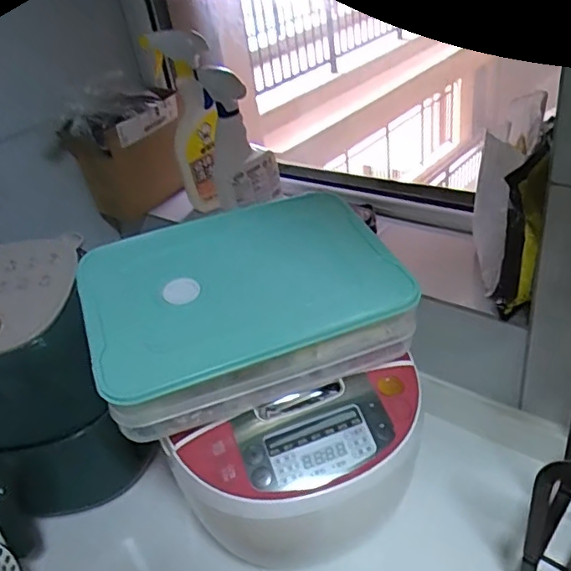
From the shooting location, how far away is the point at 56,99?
3.191 feet

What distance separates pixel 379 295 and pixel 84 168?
1.919 ft

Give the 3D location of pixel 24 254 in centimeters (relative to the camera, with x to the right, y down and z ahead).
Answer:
(-29.4, -3.4, 64.3)

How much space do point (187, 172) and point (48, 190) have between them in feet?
0.913

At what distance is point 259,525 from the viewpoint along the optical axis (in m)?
0.538

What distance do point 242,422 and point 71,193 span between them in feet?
2.345

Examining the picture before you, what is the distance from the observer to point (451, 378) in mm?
738

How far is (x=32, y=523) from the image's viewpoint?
64.1 cm

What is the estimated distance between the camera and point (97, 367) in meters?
0.449

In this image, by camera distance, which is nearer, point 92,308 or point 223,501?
point 223,501

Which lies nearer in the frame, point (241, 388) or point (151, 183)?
point (241, 388)

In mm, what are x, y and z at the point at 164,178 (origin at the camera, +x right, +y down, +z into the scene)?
(-204, -180, 962)

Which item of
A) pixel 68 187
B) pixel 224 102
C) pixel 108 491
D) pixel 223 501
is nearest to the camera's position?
pixel 223 501

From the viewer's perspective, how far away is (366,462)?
0.471 m

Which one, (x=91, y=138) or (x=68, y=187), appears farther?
(x=68, y=187)

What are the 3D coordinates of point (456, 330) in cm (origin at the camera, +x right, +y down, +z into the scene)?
(21.9, 5.7, 72.9)

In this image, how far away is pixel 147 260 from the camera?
54.6cm

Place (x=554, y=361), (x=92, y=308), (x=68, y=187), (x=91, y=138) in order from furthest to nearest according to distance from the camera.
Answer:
(x=68, y=187) → (x=91, y=138) → (x=554, y=361) → (x=92, y=308)

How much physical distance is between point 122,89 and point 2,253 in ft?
1.174

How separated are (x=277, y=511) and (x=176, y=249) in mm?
262

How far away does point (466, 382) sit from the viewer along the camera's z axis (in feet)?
2.418

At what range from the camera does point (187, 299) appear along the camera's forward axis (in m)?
0.508

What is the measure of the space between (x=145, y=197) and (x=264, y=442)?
586mm
